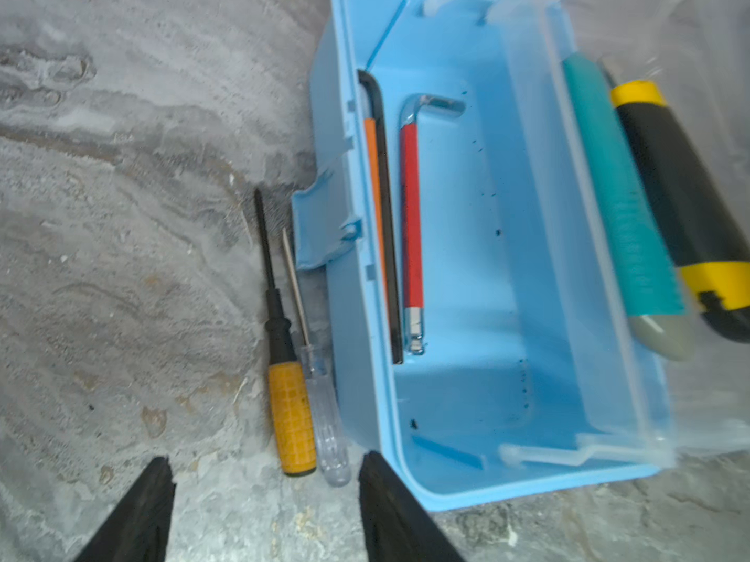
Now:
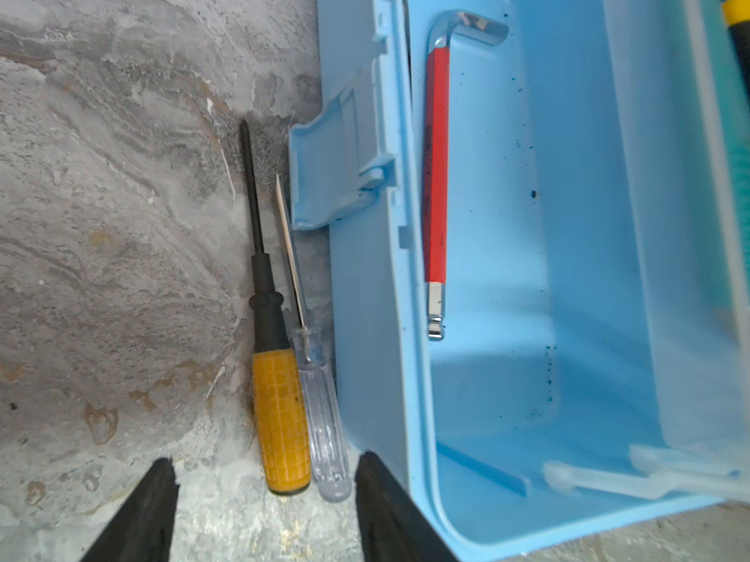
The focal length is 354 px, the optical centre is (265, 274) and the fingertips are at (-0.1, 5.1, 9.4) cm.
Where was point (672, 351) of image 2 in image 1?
[589, 355]
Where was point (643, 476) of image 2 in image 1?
[575, 449]
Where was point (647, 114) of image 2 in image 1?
[554, 175]
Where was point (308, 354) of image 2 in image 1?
[311, 365]
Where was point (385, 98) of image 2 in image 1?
[352, 178]
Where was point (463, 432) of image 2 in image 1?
[447, 432]
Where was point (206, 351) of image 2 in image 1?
[233, 366]
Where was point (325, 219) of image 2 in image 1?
[321, 261]
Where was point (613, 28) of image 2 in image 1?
[524, 115]
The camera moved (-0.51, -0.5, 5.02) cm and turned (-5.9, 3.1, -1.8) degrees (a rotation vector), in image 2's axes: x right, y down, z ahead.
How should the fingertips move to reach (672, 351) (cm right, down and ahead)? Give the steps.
Match in image 1: (589, 355)
Lens distortion: small
Without the rotation = (589, 355) rotated by (5.9, -3.1, 1.8) degrees = (548, 324)
Disparity in x = 548 - 672 = -124 px
Pixels from centre = 548 - 265 = 283 px
Depth = (focal length · move right - pixels from centre · move ahead) / disparity = (354 · (-0.51) - 283 · 5.02) / (-124) = (-180.54 - 1420.66) / (-124) = -1601.2 / (-124) = 12.9 cm
Right of the camera ≈ 14.9 cm
Down from the camera ≈ 2.6 cm
Offset = (right, down, depth) - fingertips = (14.9, 2.6, 12.9) - (-0.1, 5.1, 9.4) = (15.0, -2.5, 3.5) cm
Between the fingers? no
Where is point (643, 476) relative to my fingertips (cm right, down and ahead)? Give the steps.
Match in image 1: (575, 449)
Lens distortion: small
Without the rotation = (575, 449) rotated by (5.9, -3.1, 1.8) degrees = (526, 408)
Disparity in x = 526 - 643 = -117 px
Pixels from centre = 526 - 265 = 261 px
Depth = (focal length · move right - pixels from centre · move ahead) / disparity = (354 · (-0.51) - 261 · 5.02) / (-117) = (-180.54 - 1310.22) / (-117) = -1490.76 / (-117) = 12.7 cm
Right of the camera ≈ 13.7 cm
Down from the camera ≈ 6.8 cm
Offset = (right, down, depth) - fingertips = (13.7, 6.8, 12.7) - (-0.1, 5.1, 9.4) = (13.8, 1.7, 3.3) cm
Between the fingers? no
